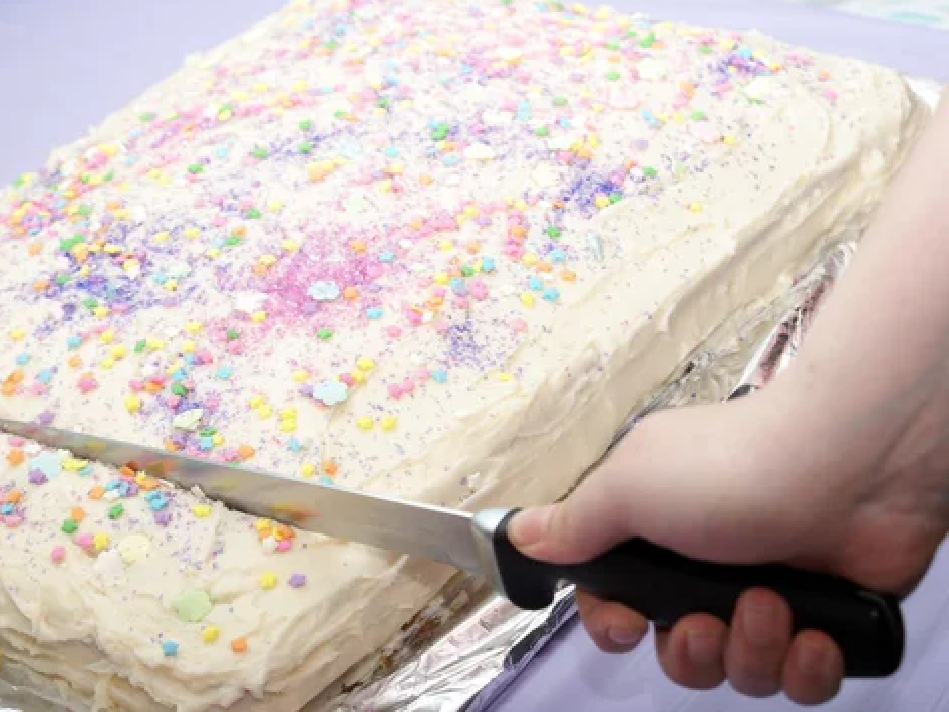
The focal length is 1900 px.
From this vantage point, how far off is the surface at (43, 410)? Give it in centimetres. Somewhere near 71.6 centimetres.
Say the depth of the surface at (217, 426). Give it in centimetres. Looks like 69.6 centimetres.
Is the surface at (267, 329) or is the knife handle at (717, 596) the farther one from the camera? The surface at (267, 329).
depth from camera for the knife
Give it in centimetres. 57.8 centimetres, roughly.
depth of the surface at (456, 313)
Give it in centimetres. I'd estimate 72.6 centimetres.
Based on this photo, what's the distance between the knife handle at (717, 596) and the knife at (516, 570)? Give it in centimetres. Around 6.3 centimetres.
